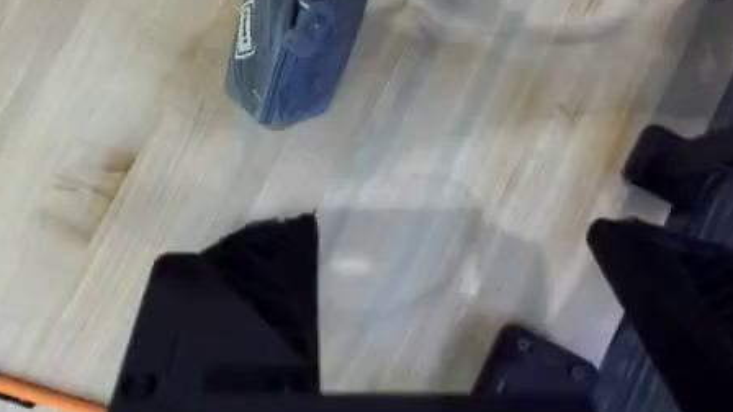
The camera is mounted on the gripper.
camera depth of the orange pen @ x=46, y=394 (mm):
399
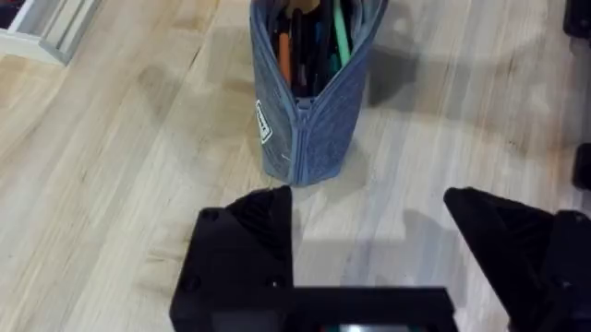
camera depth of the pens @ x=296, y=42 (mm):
337
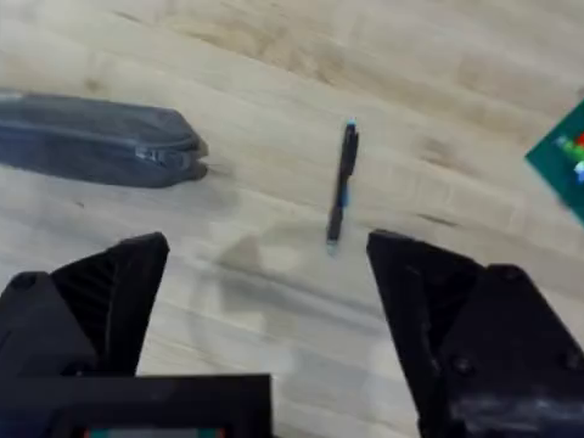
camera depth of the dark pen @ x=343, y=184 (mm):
489
